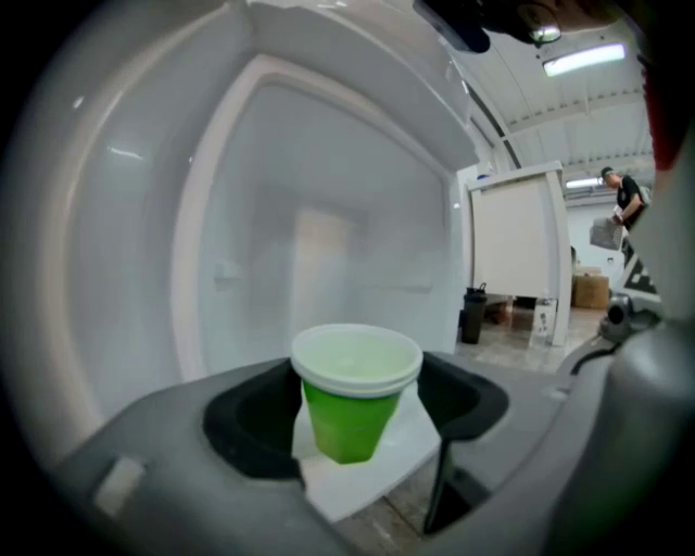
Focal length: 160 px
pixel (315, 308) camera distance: 25.2cm
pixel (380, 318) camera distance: 26.1cm
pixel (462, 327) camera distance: 54.8cm
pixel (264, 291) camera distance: 20.8cm
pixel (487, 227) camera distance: 71.9cm
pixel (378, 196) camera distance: 25.5cm
